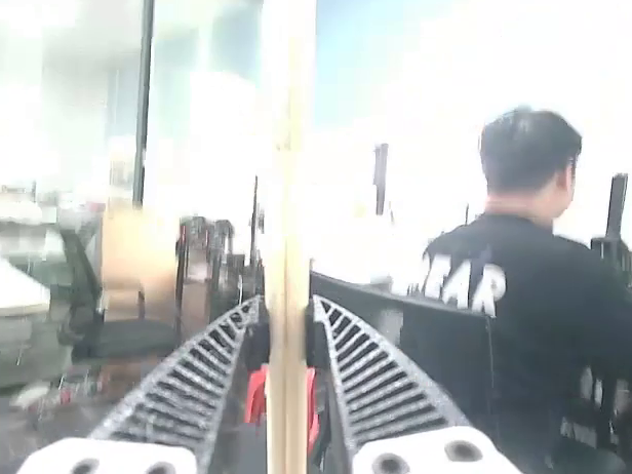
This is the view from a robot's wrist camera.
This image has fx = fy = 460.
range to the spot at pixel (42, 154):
230.1 centimetres
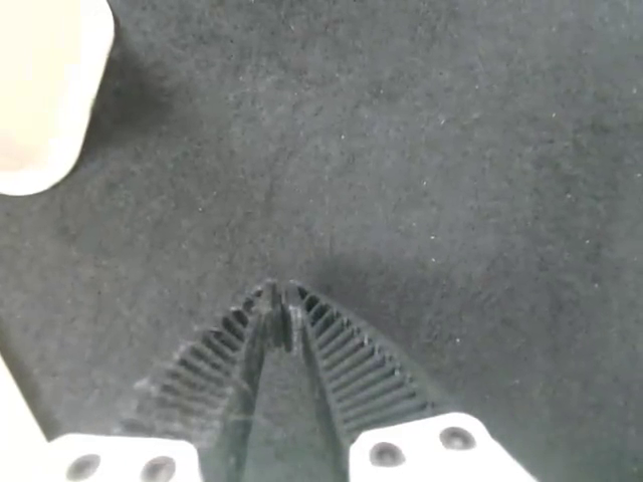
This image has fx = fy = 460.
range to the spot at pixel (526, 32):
15.4 centimetres
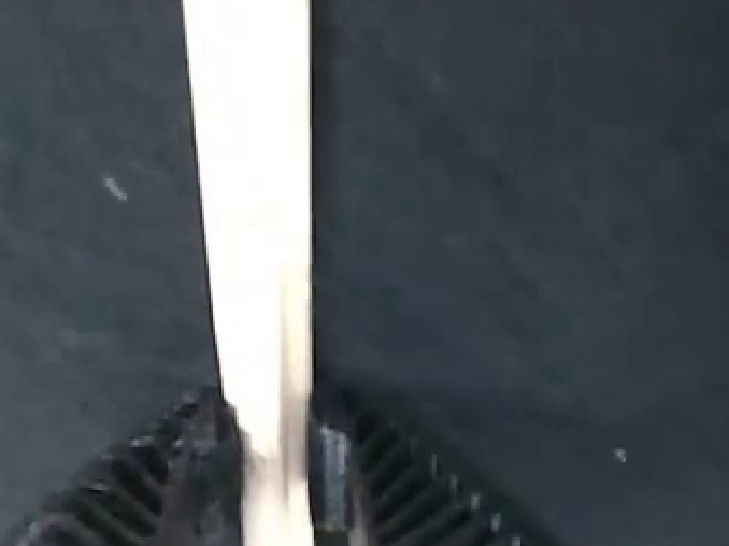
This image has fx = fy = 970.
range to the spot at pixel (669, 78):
10.8 centimetres
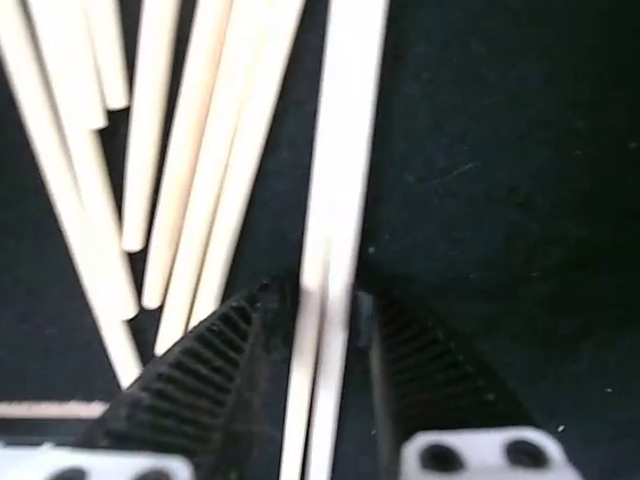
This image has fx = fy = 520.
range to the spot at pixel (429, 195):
10.8 centimetres
